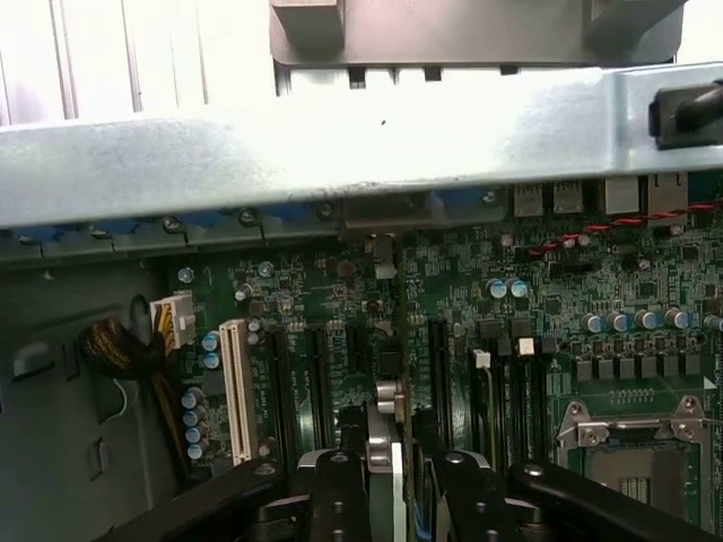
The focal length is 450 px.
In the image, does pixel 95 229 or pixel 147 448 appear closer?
pixel 95 229

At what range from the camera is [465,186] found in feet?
0.240

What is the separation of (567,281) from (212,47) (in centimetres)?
21.9

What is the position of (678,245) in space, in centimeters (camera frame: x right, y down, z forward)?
(15.5, -1.5, 21.5)

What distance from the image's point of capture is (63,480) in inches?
6.24

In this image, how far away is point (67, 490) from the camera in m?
0.160

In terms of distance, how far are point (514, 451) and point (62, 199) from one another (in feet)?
0.732

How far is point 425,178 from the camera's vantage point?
2.84 inches

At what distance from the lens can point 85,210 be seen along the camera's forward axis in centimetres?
7.5

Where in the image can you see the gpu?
(385,446)

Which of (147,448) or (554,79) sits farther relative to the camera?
(147,448)

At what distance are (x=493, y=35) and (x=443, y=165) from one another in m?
0.193

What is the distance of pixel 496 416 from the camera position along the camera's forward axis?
0.733ft

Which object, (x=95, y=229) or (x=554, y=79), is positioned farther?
(x=95, y=229)

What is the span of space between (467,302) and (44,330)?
0.178 meters

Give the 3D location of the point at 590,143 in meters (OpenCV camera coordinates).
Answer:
(0.036, -0.021, 0.070)

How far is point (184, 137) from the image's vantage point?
7.2 centimetres

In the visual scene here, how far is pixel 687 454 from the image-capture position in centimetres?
22.2

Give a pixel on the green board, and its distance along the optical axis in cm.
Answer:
(339,305), 22.6 cm
